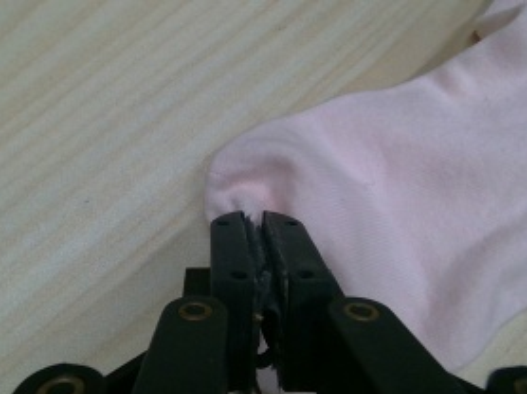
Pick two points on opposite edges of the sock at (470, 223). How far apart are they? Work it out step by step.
Real size ~ 6.8 cm
Edges: (398, 87), (517, 311)
Size in pixels = sqrt((517 - 398)**2 + (311 - 87)**2) = 254 px
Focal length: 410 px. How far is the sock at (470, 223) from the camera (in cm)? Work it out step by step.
Depth = focal length * real size / size in pixels = 410 * 6.8 / 254 = 11.0 cm
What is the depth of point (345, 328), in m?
0.067
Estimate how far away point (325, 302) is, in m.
0.077
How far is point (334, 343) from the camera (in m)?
0.069
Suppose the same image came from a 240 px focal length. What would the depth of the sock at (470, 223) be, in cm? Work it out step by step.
Depth = focal length * real size / size in pixels = 240 * 6.8 / 254 = 6.4 cm
